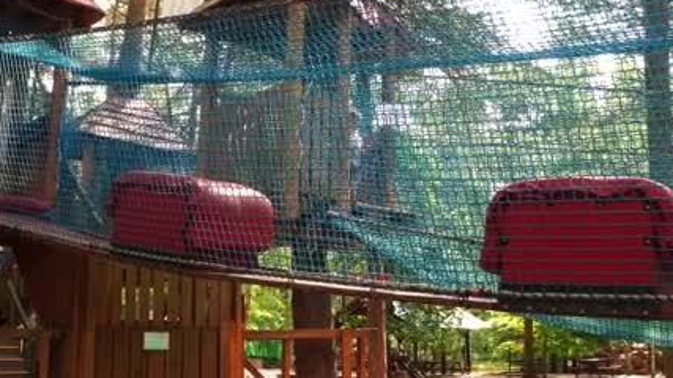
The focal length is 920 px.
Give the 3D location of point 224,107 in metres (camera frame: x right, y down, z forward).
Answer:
(-0.55, -0.40, 4.57)

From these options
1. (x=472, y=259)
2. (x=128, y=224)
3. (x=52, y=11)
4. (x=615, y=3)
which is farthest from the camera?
(x=52, y=11)

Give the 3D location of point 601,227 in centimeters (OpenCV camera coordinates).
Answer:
(96, 14, 331)

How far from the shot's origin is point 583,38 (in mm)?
3326

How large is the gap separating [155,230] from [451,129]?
5.59ft

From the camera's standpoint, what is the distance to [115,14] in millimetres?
18267

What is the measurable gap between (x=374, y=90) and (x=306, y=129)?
44 centimetres

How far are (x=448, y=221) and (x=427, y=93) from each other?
0.54 meters

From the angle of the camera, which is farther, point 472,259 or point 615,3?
point 472,259

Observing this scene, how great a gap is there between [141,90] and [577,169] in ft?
8.26

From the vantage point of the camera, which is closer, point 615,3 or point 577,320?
point 615,3

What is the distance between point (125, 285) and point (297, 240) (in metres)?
3.97

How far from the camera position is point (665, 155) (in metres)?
3.33

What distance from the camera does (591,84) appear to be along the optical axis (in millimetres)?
3426

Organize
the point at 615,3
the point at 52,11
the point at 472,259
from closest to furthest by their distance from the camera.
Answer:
the point at 615,3, the point at 472,259, the point at 52,11

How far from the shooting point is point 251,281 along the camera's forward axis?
4.31 metres

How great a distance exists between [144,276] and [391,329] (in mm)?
12160

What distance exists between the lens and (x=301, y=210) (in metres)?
4.49

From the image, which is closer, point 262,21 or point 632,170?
point 632,170

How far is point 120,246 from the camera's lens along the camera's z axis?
4.87 m

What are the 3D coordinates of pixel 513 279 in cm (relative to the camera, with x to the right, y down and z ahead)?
(68, 35, 353)

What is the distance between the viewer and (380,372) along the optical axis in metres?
13.8

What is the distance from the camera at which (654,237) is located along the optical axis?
10.5 feet
